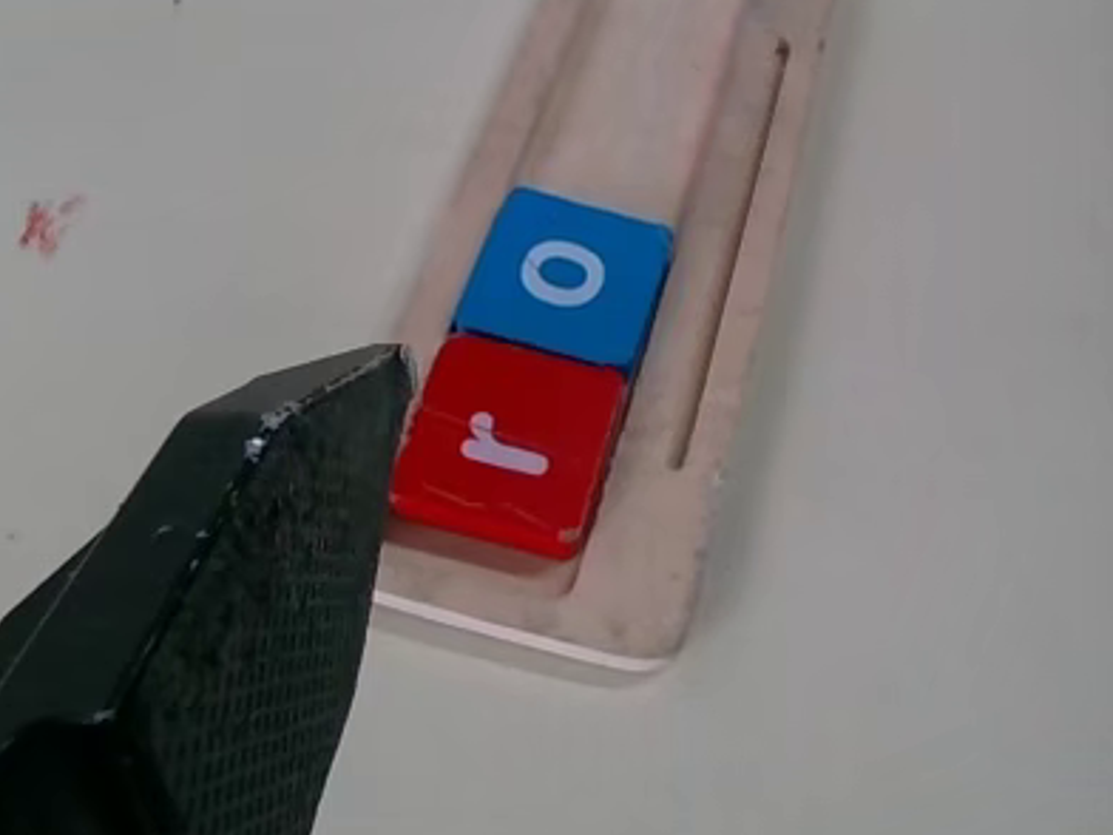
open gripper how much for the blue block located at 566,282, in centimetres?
Around 3.2 centimetres across.
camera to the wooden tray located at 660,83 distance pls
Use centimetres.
Estimated at 22.9 centimetres.
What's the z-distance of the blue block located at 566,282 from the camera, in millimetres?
It's about 196 millimetres away.
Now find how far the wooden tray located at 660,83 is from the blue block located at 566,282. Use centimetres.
About 5.5 centimetres apart.
